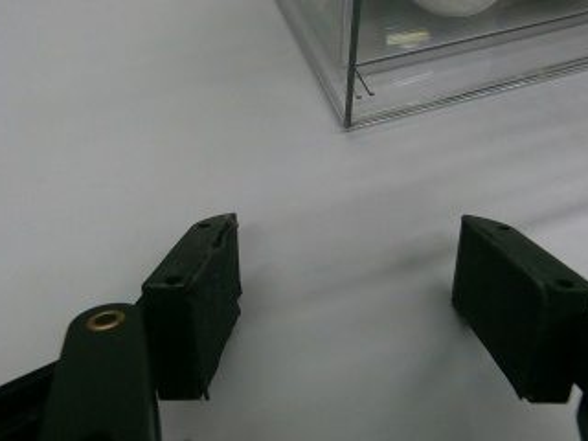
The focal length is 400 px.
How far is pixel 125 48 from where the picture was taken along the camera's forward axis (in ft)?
0.688

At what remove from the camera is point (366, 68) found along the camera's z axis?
198 millimetres

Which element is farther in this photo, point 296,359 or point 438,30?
point 438,30

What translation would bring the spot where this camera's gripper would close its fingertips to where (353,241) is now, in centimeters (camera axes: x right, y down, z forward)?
(0.9, 0.0, 3.6)

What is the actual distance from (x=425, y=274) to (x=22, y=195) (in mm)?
160

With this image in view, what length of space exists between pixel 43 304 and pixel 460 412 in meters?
0.125

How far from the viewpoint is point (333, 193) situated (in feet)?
0.539

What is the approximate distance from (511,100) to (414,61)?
0.051 meters

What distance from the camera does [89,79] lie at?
19.8 cm

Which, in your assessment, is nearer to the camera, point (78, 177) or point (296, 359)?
point (296, 359)

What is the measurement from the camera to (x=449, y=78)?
19.5cm

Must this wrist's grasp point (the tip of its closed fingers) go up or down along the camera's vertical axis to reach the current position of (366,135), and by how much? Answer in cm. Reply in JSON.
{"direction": "up", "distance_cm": 4.6}

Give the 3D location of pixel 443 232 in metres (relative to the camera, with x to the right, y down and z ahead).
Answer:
(0.058, 0.005, 0.153)

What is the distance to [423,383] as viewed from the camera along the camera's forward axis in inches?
4.23

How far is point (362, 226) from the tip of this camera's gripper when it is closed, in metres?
0.044

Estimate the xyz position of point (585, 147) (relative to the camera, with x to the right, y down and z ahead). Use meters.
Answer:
(0.131, -0.033, 0.173)

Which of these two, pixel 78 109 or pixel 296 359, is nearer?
pixel 296 359

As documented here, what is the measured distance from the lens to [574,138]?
0.576 feet

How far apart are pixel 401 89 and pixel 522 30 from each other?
8.4cm

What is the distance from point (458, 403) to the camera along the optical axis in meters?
0.103

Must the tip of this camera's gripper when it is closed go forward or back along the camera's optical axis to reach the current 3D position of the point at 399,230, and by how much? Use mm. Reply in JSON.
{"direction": "forward", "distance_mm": 40}

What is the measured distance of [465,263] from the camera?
104mm

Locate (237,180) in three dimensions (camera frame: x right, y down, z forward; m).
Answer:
(-0.023, -0.016, 0.168)

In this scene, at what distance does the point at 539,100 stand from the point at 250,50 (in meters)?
0.146

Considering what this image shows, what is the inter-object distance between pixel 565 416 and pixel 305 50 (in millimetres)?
188
